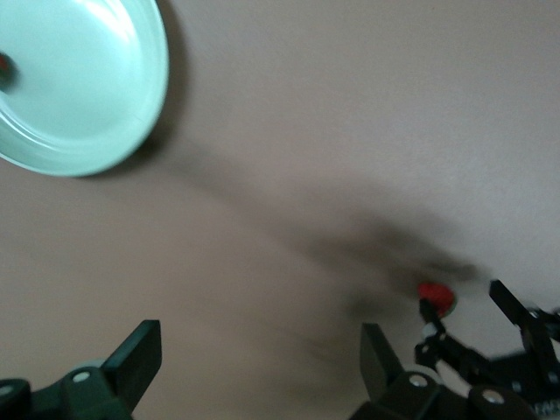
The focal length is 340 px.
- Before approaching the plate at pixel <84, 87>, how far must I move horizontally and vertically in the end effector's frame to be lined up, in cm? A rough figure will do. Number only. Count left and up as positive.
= (16, 16)
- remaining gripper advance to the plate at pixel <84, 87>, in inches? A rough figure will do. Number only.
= 5
